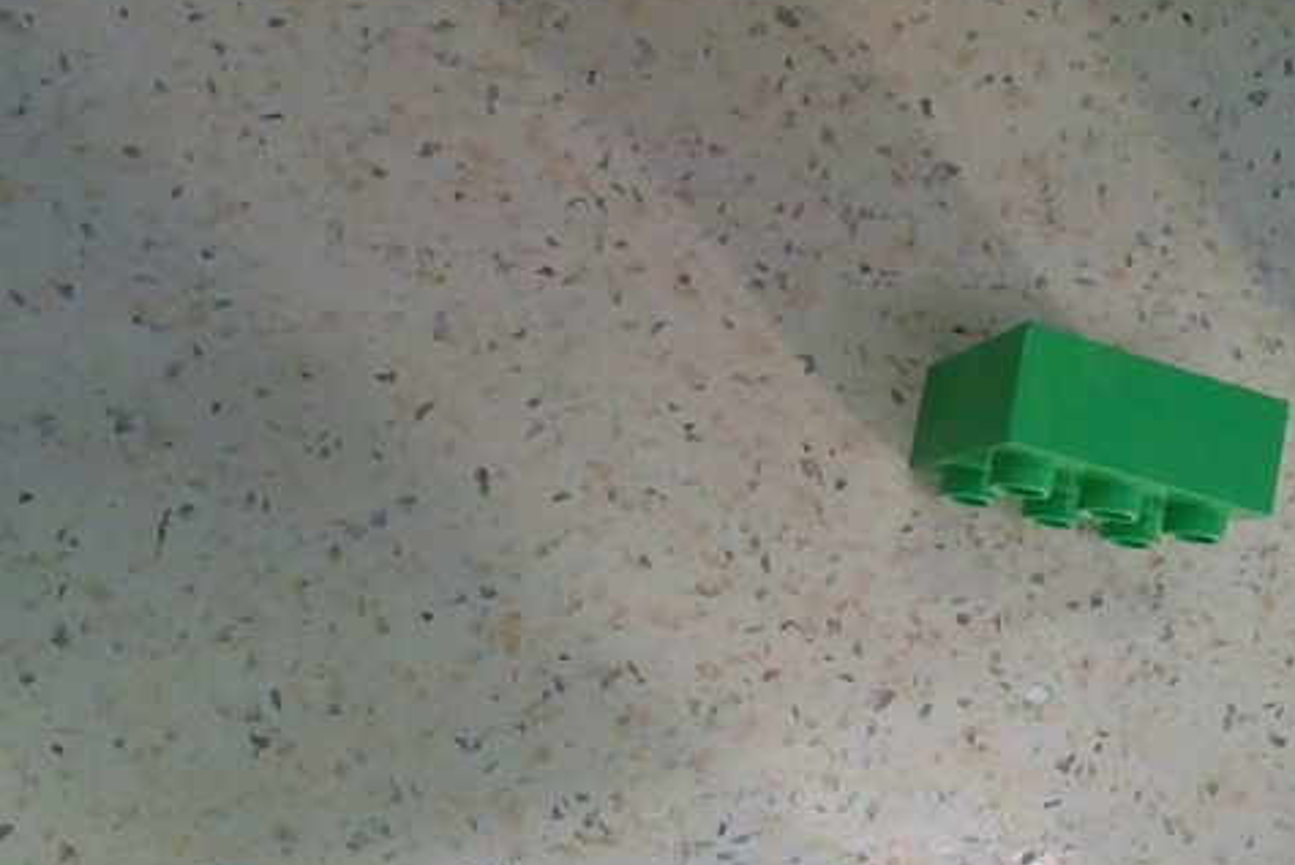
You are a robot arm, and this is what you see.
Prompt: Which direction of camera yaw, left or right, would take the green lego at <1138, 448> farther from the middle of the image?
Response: left

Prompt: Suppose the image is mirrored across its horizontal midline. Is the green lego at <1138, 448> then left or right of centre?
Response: right

